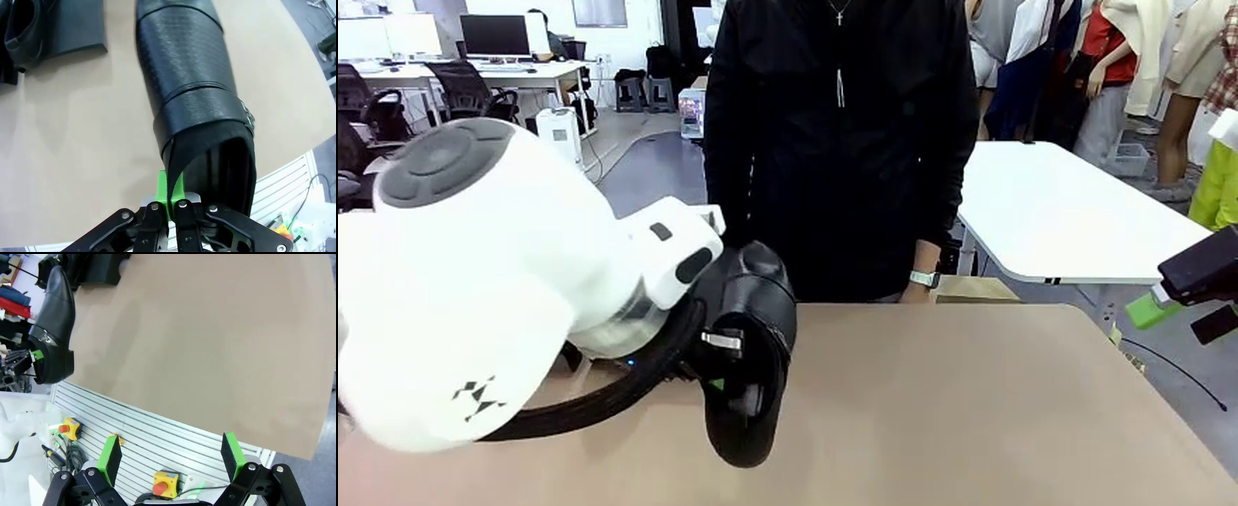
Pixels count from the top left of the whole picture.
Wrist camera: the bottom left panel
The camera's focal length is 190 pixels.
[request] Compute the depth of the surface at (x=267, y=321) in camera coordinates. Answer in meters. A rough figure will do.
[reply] 0.40 m.
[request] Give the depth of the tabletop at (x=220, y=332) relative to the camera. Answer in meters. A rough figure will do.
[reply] 0.45 m.
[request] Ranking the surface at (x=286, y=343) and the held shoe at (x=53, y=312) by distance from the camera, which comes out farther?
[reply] The surface at (x=286, y=343).
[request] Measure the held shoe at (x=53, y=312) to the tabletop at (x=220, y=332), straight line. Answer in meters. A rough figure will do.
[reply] 0.39 m.
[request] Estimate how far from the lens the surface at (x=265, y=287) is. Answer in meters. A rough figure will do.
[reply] 0.41 m.
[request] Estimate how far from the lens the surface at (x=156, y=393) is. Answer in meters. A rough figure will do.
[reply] 0.50 m.
